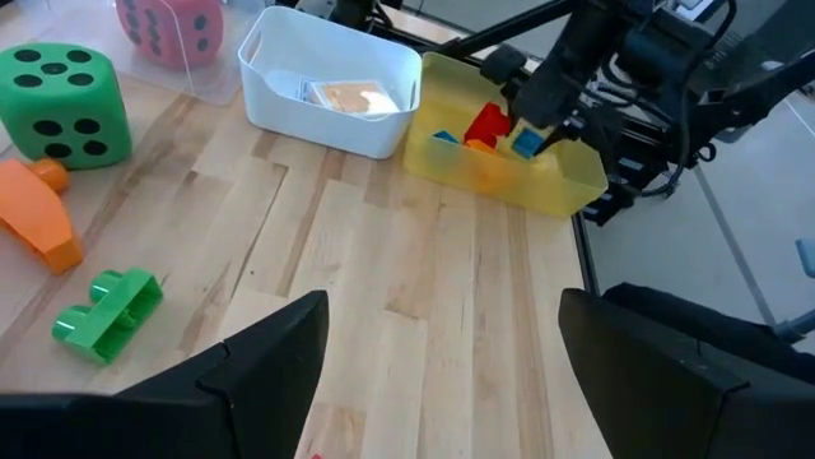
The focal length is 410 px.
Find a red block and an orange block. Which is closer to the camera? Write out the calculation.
Red block: at (173, 27), depth ≈ 42.3 cm
Orange block: at (35, 221), depth ≈ 30.4 cm
Comparison: 30.4 < 42.3
Closer: orange block
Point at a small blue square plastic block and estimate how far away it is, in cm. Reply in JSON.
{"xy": [527, 142], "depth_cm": 50.1}
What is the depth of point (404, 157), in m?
0.50
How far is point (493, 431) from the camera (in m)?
0.35
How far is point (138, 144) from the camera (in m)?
0.41
